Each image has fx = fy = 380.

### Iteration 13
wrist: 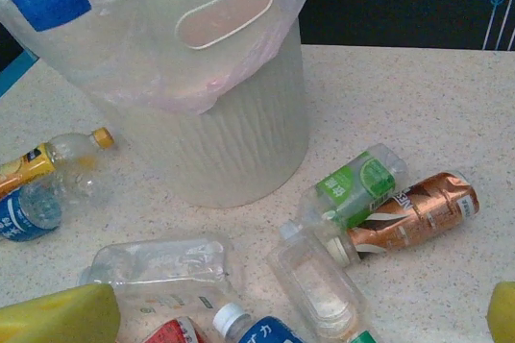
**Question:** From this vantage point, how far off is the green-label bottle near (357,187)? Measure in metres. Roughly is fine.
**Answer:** about 0.41 meters

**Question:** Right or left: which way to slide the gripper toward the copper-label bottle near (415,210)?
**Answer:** right


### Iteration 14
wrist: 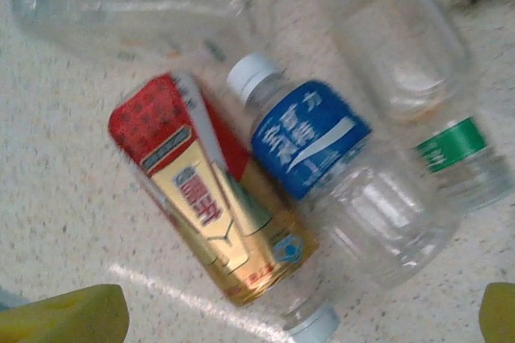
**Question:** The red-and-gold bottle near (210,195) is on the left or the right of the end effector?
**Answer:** left


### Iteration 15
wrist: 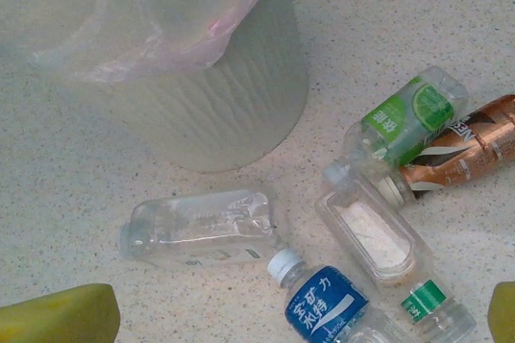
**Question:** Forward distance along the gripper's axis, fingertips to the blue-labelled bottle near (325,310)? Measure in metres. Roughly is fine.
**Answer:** about 0.15 meters

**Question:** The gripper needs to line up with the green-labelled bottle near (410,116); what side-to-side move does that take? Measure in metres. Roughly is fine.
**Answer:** right 0.11 meters

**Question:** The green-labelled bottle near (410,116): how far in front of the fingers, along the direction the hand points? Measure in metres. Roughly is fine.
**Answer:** about 0.28 meters


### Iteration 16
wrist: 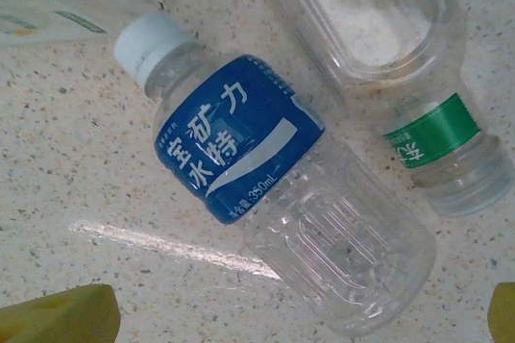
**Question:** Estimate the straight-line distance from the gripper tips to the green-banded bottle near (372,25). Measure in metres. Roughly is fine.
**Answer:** about 0.10 meters

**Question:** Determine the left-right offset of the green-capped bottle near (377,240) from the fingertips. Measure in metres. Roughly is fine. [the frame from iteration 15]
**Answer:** right 0.07 meters


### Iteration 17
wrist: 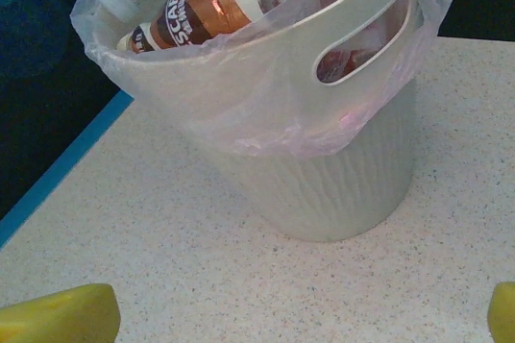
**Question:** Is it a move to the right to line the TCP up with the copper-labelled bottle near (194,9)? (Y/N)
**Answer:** N

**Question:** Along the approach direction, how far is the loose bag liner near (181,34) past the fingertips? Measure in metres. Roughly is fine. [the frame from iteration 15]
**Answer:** about 0.17 meters

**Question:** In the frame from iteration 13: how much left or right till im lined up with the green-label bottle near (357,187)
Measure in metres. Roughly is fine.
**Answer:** right 0.06 meters

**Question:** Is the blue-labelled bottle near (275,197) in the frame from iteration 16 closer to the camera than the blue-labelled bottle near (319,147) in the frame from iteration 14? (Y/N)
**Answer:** Y

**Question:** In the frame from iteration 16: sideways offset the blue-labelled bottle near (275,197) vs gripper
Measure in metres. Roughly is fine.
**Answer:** left 0.01 meters

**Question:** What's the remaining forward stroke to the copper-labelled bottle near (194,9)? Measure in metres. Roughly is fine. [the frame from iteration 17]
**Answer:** about 0.17 meters

